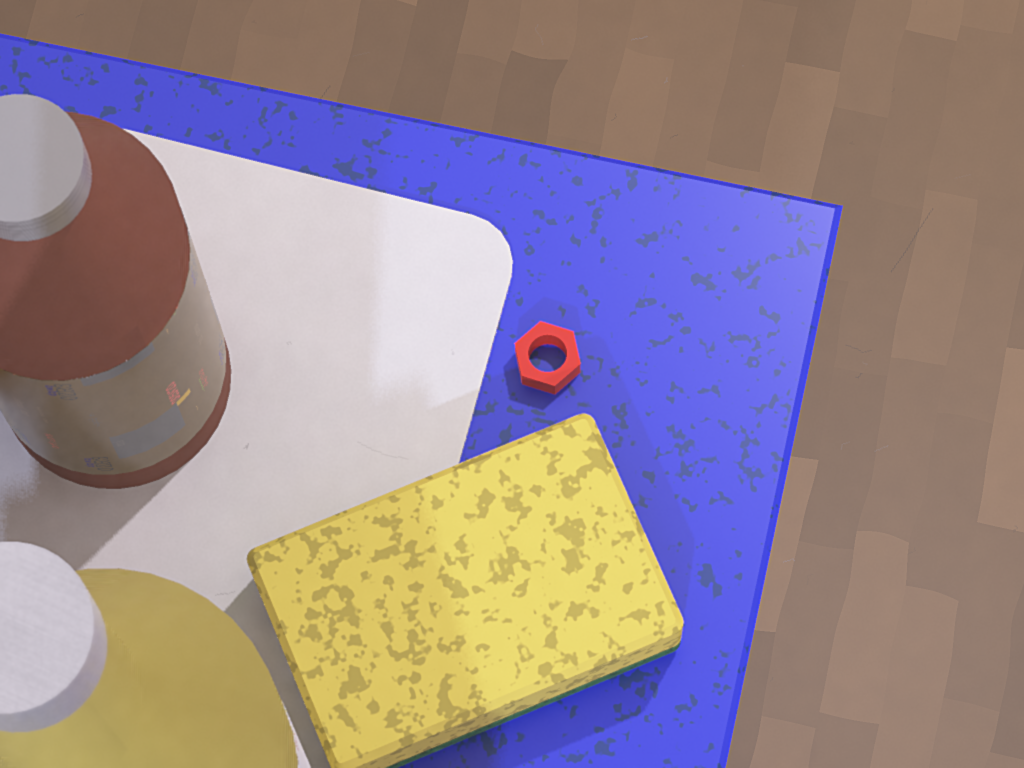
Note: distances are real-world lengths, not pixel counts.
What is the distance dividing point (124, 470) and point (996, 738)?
2.688 ft

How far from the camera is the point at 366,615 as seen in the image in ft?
2.79

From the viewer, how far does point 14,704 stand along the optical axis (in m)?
0.57

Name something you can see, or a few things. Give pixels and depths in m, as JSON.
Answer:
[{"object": "nut", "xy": [538, 339], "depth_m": 0.894}]

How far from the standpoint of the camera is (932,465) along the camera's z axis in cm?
164.5

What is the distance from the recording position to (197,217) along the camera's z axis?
91.0cm

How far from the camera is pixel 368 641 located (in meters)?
0.85

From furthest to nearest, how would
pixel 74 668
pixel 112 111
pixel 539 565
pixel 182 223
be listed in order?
pixel 112 111, pixel 539 565, pixel 182 223, pixel 74 668

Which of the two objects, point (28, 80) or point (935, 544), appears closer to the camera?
point (28, 80)

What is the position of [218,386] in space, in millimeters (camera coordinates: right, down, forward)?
(-77, 1, 875)

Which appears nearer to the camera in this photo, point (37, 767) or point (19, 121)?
point (37, 767)

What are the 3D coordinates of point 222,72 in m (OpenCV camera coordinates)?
(-0.148, -0.160, 1.711)

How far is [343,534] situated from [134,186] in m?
0.13

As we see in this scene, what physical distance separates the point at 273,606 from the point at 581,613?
7.9 centimetres

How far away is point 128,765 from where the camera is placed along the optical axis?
631mm

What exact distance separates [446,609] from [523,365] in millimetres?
76

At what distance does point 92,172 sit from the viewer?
2.483 feet

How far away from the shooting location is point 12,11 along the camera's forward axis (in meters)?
1.72
